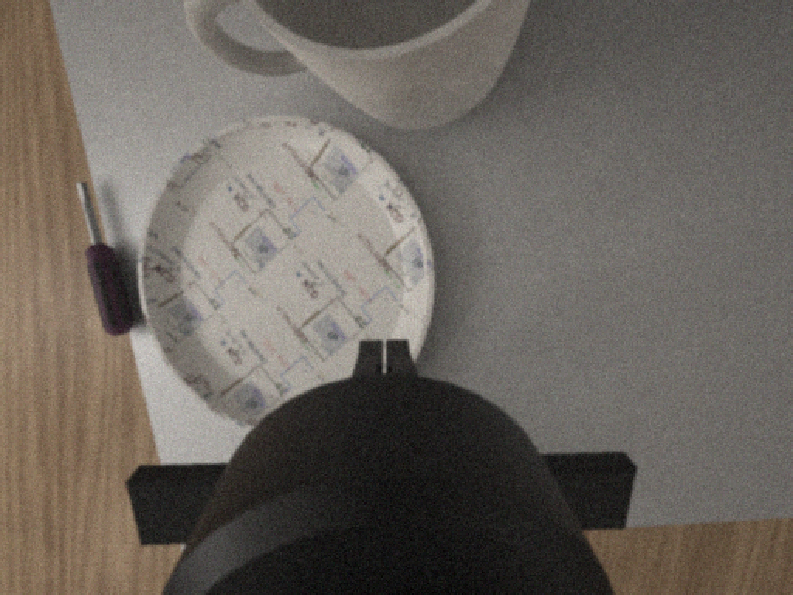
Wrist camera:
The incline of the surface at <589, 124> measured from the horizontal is 0 degrees.
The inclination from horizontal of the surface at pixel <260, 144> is 33 degrees.
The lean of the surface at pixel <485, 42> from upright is 3 degrees.
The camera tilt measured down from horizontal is 77 degrees.
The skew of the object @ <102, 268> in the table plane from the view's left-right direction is 77 degrees.
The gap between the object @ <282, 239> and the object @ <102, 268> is 20mm.
